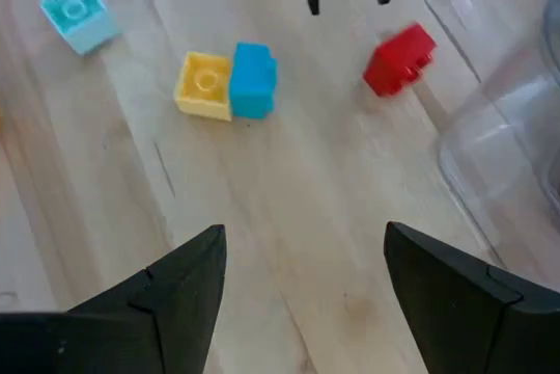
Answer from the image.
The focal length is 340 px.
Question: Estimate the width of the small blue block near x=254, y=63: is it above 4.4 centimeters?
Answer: No.

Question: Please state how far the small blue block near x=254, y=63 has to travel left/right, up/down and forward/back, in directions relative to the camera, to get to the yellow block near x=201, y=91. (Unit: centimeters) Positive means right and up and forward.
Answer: (-3.1, -1.4, +0.7)

